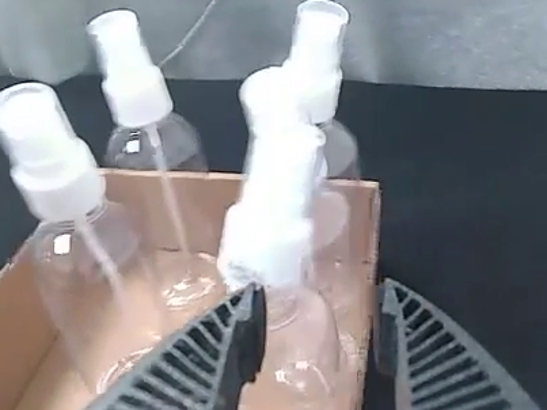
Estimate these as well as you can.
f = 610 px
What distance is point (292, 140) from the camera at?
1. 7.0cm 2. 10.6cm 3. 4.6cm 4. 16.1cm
4
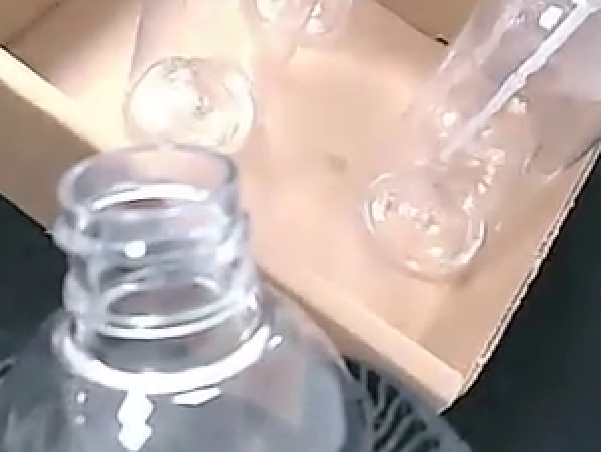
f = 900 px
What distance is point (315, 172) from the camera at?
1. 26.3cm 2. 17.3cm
1
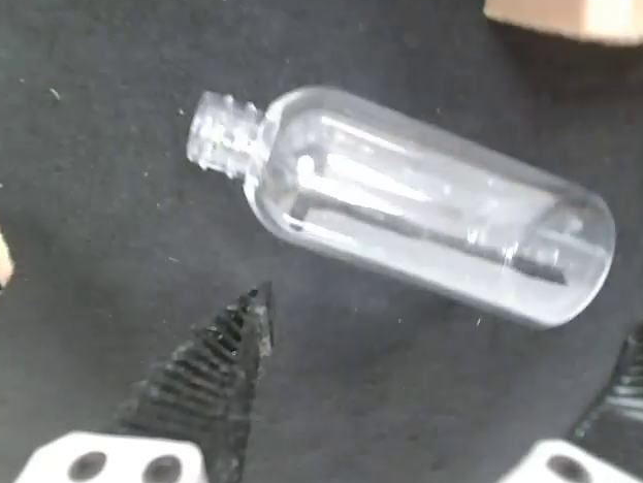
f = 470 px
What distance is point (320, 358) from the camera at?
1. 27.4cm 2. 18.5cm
2
